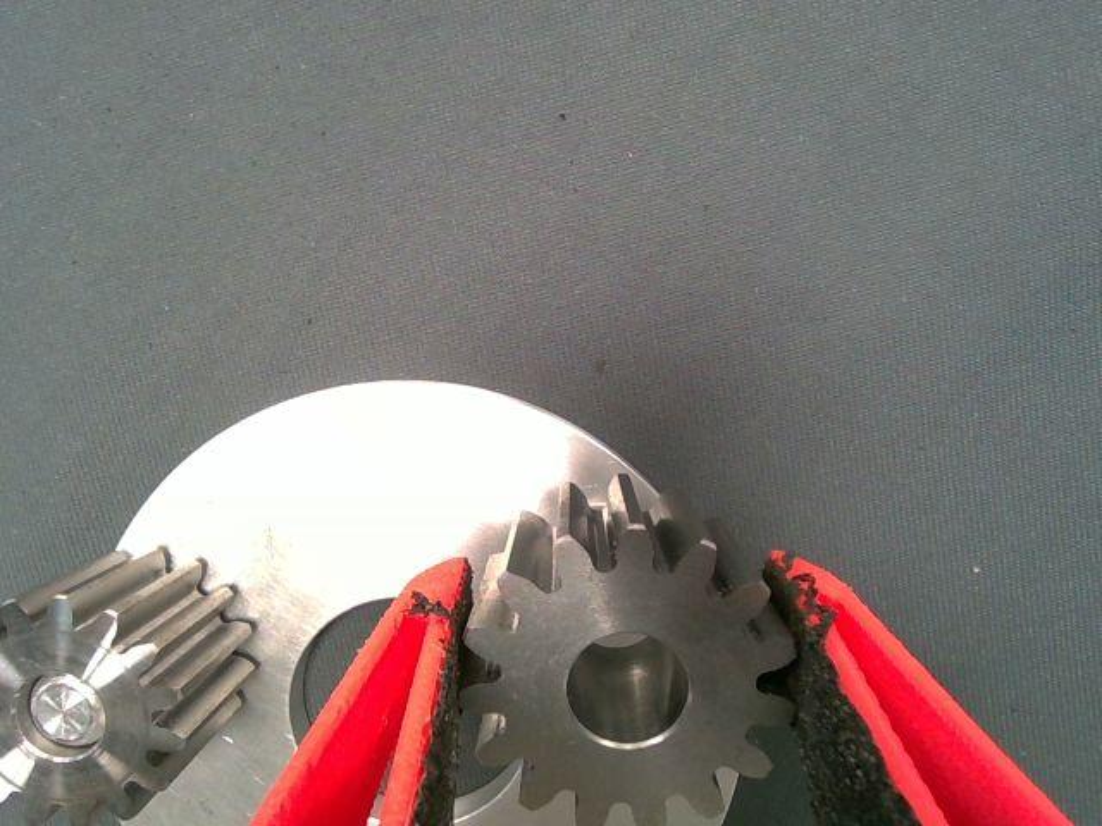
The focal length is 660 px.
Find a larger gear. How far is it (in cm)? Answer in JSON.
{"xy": [648, 718], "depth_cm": 8.4}
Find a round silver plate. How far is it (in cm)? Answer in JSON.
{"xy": [315, 506], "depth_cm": 13.2}
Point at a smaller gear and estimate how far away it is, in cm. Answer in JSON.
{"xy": [124, 671], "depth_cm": 10.8}
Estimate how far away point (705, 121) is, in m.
0.13
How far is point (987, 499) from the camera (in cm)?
13.8
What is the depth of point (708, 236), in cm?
13.2
